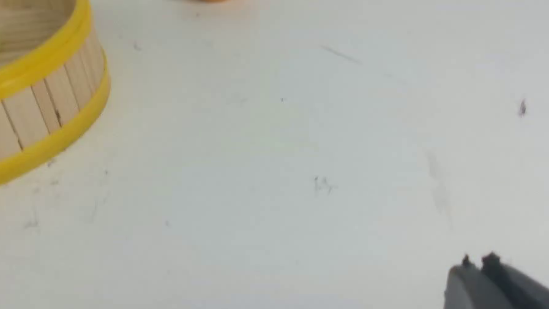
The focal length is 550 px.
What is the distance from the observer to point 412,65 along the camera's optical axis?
1.380ft

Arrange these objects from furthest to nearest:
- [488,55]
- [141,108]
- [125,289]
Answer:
1. [488,55]
2. [141,108]
3. [125,289]

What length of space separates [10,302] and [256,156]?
158mm

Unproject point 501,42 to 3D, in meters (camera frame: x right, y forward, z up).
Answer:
(0.177, 0.444, 0.087)

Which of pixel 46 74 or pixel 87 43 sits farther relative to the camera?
pixel 87 43

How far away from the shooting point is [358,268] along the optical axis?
0.899ft

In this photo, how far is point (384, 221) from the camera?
0.982ft

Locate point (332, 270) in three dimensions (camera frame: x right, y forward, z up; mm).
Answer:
(29, 274, -57)

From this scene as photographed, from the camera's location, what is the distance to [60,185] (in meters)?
0.326

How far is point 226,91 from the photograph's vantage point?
0.401m

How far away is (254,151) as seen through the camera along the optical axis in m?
0.347

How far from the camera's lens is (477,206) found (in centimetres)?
30.5

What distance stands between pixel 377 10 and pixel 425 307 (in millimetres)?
307

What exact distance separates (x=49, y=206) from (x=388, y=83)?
0.242 m

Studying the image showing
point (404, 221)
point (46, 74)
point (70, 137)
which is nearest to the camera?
point (404, 221)

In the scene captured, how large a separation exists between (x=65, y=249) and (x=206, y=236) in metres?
0.074

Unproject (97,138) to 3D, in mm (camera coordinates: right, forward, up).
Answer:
(-116, 361, 10)

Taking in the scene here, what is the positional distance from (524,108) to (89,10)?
29.6 cm

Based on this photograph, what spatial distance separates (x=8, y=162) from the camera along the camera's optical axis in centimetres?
32.5

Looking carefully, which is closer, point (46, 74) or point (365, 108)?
point (46, 74)

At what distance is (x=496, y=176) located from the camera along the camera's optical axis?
1.063ft

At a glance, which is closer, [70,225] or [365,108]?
[70,225]

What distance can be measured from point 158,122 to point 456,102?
203mm
